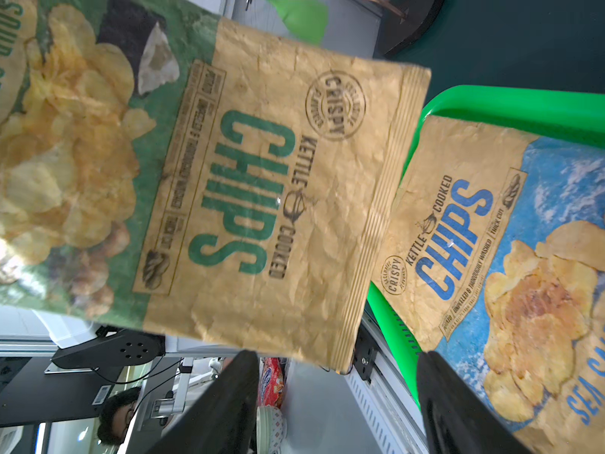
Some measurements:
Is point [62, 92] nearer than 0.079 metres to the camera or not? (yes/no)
No

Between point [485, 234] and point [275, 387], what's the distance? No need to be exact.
About 0.87 metres

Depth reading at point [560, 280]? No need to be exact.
About 0.13 metres

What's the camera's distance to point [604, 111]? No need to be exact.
About 0.14 metres

